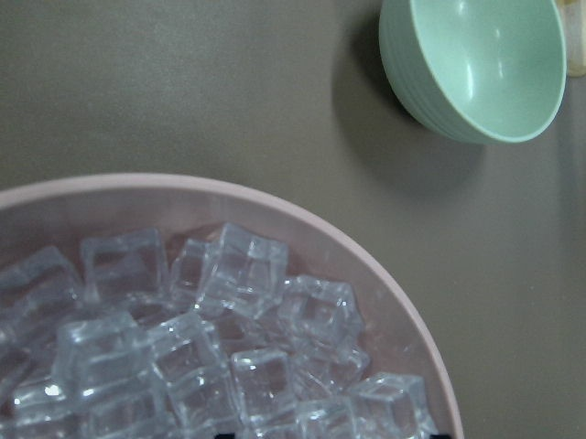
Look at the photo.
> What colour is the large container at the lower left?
The large container is pale pink.
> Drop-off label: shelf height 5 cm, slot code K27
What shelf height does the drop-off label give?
The label gives a shelf height of 5 cm.
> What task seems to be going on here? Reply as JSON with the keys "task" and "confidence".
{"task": "moving clear cubes between containers", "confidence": "low"}
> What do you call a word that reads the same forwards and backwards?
A palindrome
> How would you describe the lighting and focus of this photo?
Dim and slightly blurry
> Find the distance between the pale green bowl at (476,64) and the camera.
Roughly 30.0 cm.
